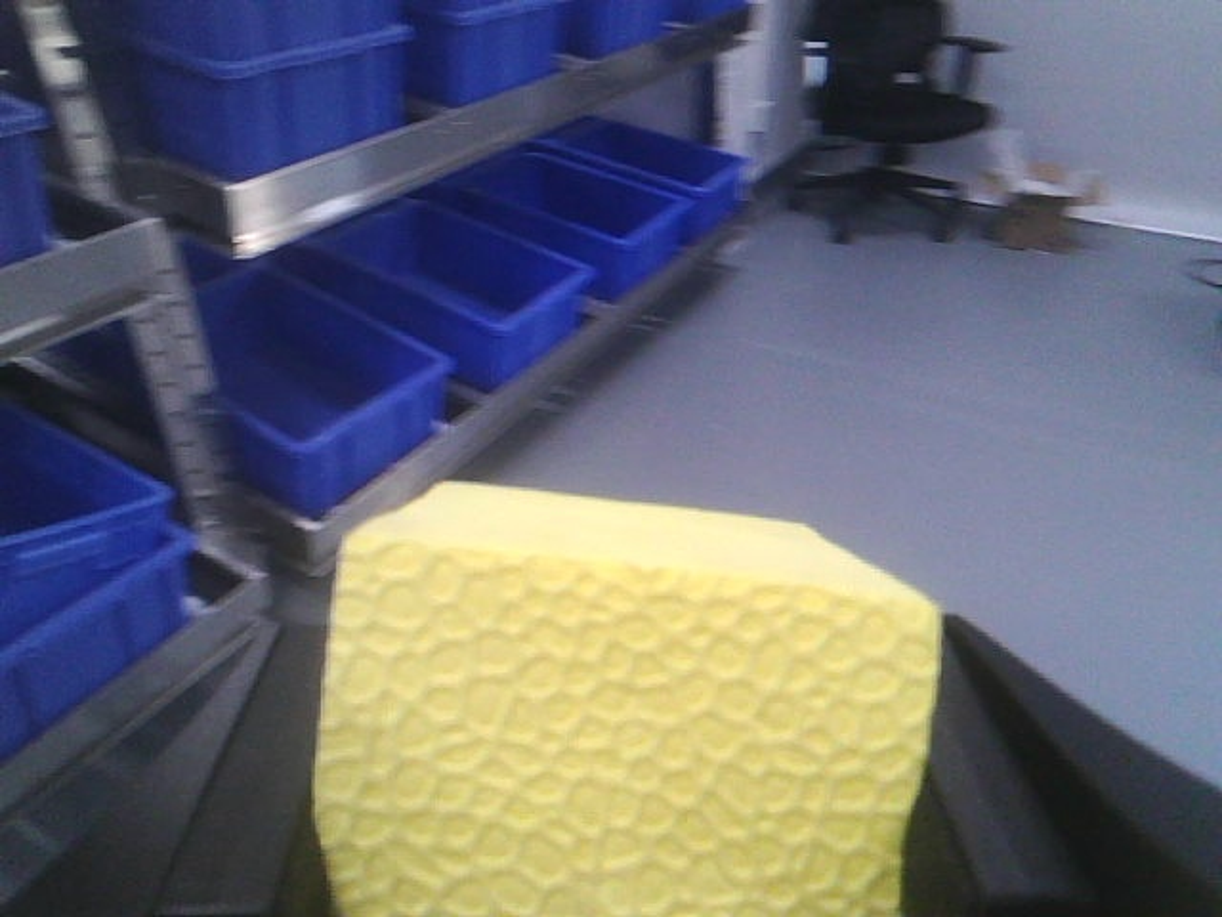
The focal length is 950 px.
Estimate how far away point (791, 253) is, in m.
3.168
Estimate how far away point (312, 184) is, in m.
1.343
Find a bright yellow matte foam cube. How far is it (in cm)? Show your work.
Pixel: (600, 707)
Opposite edges: (325, 692), (926, 753)
Span in pixels = √((926 - 325)² + (753 - 692)²) = 604 px
Actual span ≈ 5.5 cm
Distance from the camera = focal length × actual span / span in pixels = 950 × 5.5 / 604 = 8.7 cm
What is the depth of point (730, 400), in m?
2.298
